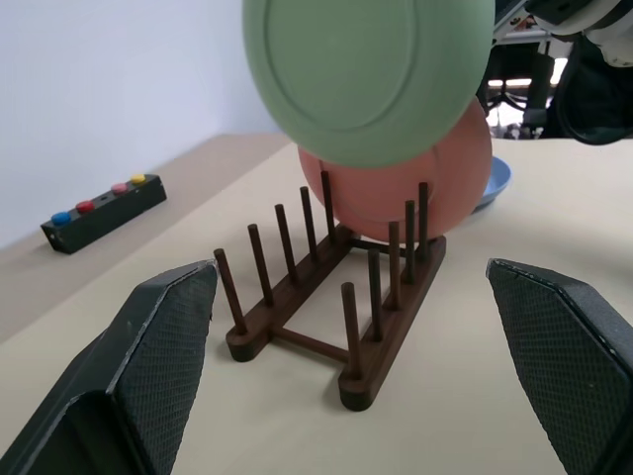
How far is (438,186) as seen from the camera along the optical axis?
0.332 m

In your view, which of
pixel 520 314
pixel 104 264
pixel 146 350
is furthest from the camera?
pixel 104 264

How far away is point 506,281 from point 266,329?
250mm

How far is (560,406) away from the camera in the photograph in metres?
0.072

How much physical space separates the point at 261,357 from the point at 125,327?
25.2 centimetres

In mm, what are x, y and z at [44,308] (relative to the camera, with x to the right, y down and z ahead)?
(-286, 72, 404)

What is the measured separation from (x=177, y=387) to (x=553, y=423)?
72 mm

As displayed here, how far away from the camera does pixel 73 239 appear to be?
1.648 feet

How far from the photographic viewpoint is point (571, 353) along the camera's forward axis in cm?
6.9

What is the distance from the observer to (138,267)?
451 mm

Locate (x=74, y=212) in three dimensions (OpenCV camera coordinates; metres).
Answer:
(-0.324, -0.037, 0.518)

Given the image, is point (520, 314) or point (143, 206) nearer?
point (520, 314)

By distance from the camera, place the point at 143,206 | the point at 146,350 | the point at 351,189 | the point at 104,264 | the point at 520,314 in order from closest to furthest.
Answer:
the point at 146,350
the point at 520,314
the point at 351,189
the point at 104,264
the point at 143,206

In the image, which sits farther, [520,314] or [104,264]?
[104,264]

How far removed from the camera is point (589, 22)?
10.12 inches

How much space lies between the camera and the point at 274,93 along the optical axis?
280 mm

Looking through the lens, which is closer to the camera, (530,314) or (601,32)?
(530,314)

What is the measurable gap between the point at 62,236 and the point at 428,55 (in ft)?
1.584

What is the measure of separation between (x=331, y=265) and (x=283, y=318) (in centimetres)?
8.5

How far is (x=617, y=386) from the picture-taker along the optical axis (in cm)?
6.0

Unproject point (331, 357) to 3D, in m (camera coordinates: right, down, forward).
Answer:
(0.011, 0.088, 0.293)

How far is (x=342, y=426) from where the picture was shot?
24.5 cm

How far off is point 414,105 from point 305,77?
7.7 centimetres
